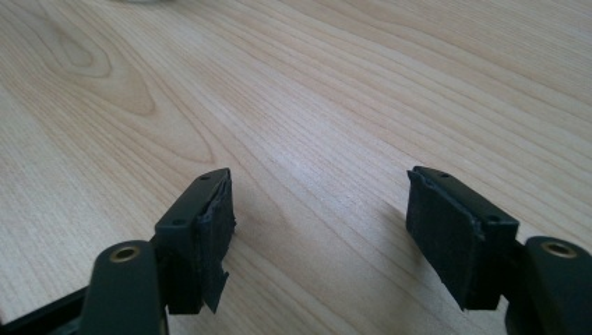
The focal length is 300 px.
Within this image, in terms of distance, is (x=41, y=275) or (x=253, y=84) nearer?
(x=41, y=275)

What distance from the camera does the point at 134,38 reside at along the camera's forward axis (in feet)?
0.515

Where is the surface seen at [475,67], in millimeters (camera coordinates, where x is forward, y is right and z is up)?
(146, 88, 49)

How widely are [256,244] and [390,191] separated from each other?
5.2 cm

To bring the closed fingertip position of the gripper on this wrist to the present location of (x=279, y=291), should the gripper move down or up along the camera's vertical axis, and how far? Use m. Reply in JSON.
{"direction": "down", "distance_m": 0.030}

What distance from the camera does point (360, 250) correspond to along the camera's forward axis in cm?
10.0

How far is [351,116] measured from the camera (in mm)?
130

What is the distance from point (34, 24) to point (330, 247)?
195 mm

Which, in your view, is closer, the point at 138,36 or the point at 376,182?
the point at 376,182

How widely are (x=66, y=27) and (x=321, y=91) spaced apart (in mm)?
144

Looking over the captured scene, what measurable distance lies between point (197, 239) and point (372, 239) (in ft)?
0.199

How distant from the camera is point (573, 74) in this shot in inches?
5.68

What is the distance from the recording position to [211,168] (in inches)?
4.59

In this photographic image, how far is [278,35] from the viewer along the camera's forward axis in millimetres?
158

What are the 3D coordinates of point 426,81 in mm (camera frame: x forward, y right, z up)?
(141, 61, 40)

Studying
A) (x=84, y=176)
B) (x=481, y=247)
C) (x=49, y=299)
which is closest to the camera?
(x=481, y=247)

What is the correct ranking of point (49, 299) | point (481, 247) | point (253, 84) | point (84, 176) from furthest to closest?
point (253, 84)
point (84, 176)
point (49, 299)
point (481, 247)

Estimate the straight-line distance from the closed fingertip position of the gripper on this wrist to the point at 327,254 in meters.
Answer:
0.024

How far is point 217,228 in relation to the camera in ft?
0.242

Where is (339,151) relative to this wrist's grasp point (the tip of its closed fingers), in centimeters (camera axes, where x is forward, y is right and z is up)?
(0.8, 0.9, 1.5)

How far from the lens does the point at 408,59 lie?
5.84 inches

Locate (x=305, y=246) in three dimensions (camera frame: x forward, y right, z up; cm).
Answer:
(10.1, 0.3, -2.6)

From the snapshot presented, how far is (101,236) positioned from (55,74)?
3.64 inches

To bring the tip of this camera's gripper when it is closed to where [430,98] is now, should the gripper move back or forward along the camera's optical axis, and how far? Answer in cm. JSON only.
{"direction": "forward", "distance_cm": 2.3}

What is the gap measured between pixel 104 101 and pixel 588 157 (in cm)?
20.4

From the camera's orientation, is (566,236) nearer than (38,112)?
Yes

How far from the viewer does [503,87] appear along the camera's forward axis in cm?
13.9
